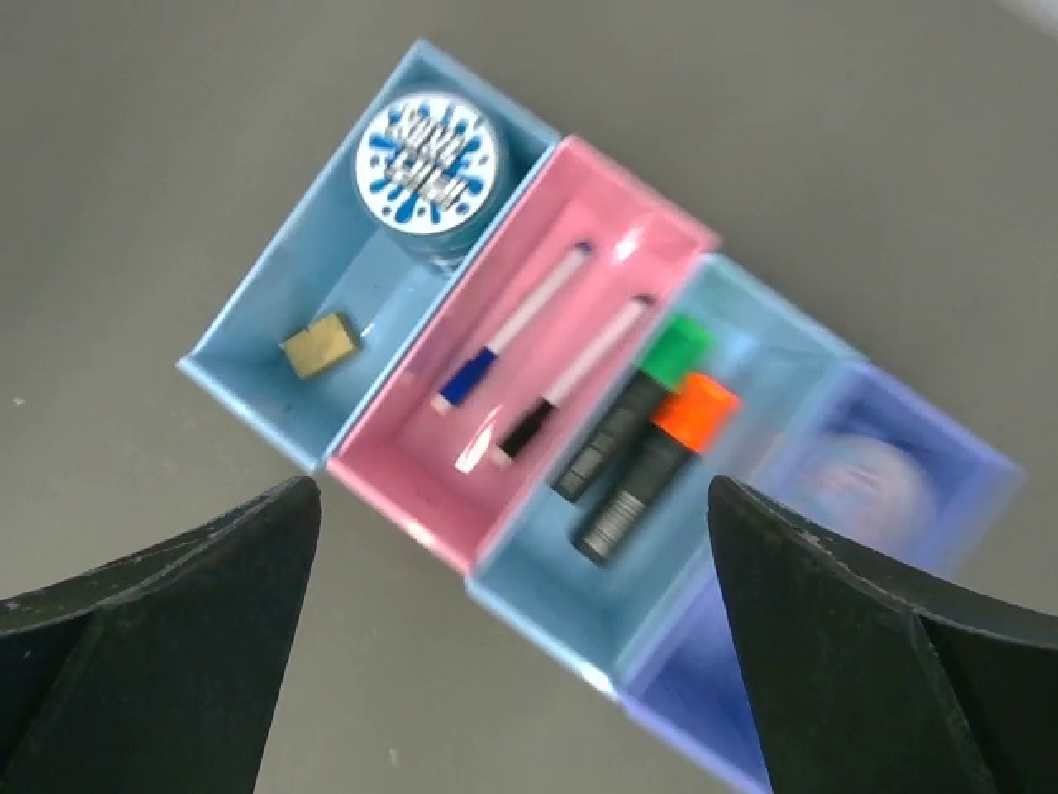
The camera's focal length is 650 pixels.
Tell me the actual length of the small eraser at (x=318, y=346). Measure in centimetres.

3.3

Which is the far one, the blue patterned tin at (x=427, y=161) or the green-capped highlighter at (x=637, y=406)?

green-capped highlighter

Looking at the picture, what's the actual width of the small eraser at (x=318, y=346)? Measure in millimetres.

22

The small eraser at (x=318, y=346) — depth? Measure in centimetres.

32.6

